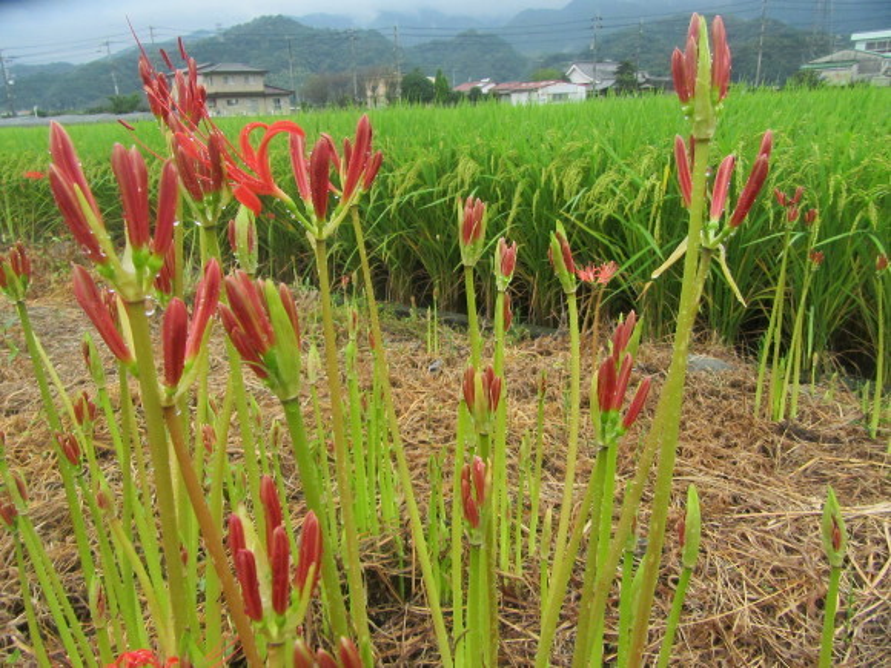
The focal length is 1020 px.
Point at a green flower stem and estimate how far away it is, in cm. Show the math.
Pixel: (160, 461)
Opposite edges: (139, 301), (182, 636)
Span in pixels = √((182 − 139)² + (636 − 301)²) = 338 px
Physical span ≈ 20.3 cm
Depth = focal length × physical span ÷ span in pixels = 1020 × 20.3 ÷ 338 = 61.3 cm
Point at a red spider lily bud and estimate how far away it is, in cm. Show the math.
Pixel: (132, 192)
Opposite edges: (120, 145), (142, 248)
Span in pixels = √((142 − 120)² + (248 − 145)²) = 105 px
Physical span ≈ 6.0 cm
Depth = focal length × physical span ÷ span in pixels = 1020 × 6.0 ÷ 105 = 58.3 cm
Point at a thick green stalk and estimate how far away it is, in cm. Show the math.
Pixel: (664, 421)
Opposite edges: (632, 661), (710, 145)
Span in pixels = √((710 − 632)² + (661 − 145)²) = 522 px
Physical span ≈ 37.1 cm
Depth = focal length × physical span ÷ span in pixels = 1020 × 37.1 ÷ 522 = 72.5 cm
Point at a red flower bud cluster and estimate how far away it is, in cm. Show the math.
Pixel: (475, 489)
Opposite edges: (472, 525), (476, 456)
Span in pixels = √((476 − 472)² + (525 − 456)²) = 69 px
Physical span ≈ 5.0 cm
Depth = focal length × physical span ÷ span in pixels = 1020 × 5.0 ÷ 69 = 73.9 cm
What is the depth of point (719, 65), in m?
0.69
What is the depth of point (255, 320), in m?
0.63
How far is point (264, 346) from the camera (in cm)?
64.2
